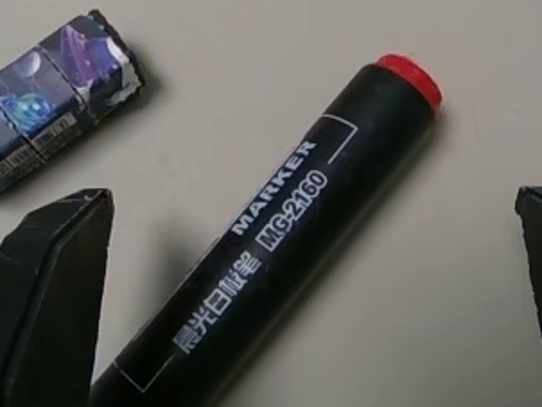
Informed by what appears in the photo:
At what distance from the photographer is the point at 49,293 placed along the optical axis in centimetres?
9.2

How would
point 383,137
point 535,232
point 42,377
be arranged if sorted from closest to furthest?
point 42,377 → point 535,232 → point 383,137

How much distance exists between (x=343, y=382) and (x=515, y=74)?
0.073 metres

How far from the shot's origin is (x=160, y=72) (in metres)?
0.155

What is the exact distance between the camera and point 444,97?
148mm

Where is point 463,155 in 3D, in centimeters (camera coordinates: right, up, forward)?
(4.0, 1.0, 14.6)

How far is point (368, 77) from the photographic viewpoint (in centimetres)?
14.3

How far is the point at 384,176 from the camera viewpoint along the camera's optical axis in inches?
5.54

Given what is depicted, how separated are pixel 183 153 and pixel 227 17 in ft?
0.107

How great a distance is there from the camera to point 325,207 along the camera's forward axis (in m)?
0.136

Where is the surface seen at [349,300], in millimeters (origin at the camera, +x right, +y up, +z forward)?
(15, -19, 141)

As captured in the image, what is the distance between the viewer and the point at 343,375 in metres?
0.136

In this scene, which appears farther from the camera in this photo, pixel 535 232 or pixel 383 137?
pixel 383 137

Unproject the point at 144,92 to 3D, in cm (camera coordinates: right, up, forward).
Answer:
(-2.8, 2.4, 15.4)

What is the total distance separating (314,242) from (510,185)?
0.042 metres

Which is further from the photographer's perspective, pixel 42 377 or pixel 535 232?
pixel 535 232

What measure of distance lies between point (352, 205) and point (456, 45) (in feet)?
0.143

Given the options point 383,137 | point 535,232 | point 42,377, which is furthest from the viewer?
point 383,137

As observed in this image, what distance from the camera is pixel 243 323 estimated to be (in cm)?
13.2

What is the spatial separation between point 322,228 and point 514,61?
0.056m

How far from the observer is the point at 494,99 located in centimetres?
14.7

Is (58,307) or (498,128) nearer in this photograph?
(58,307)
